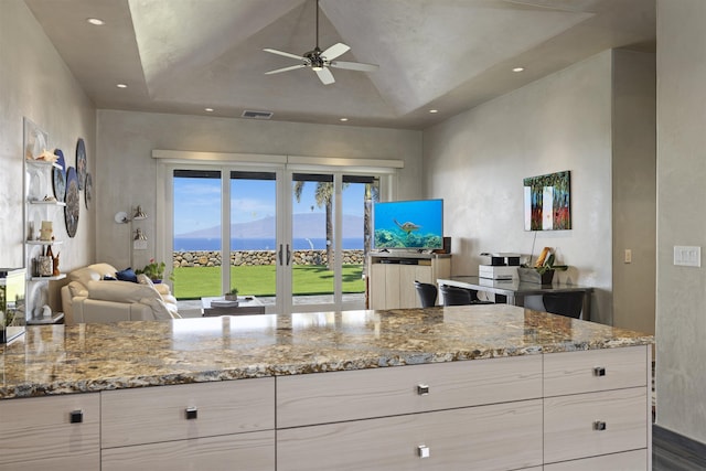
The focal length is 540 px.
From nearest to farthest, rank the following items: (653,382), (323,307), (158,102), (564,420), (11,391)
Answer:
(11,391)
(564,420)
(653,382)
(158,102)
(323,307)

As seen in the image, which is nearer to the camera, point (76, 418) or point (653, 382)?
point (76, 418)

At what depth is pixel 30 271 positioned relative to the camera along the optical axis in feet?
12.5

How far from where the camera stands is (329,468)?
5.07 ft

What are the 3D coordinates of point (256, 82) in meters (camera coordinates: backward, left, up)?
(-6.47, 1.16, 1.85)

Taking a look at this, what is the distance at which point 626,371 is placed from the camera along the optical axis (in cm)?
188

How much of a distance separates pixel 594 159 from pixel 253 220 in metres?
4.41

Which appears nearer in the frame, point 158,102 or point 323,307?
point 158,102

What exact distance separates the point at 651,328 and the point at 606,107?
193cm

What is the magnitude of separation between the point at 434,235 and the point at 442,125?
1.60 metres

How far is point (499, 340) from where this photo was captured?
6.00ft

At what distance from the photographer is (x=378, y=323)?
213cm

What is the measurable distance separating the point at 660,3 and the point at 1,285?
12.0ft

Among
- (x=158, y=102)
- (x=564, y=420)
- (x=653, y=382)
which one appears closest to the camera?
(x=564, y=420)

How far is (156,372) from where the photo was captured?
55.7 inches

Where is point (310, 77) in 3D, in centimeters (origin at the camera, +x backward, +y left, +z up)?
(-666, 53, 196)

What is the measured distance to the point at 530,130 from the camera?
18.0ft

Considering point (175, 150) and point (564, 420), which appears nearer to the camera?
point (564, 420)

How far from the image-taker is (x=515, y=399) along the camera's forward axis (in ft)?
5.74

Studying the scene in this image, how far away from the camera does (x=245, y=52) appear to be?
625cm

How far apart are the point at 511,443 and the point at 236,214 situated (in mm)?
6018

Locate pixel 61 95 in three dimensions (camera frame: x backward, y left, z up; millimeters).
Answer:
(-4688, 2544, 1221)

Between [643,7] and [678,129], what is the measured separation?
1.14m
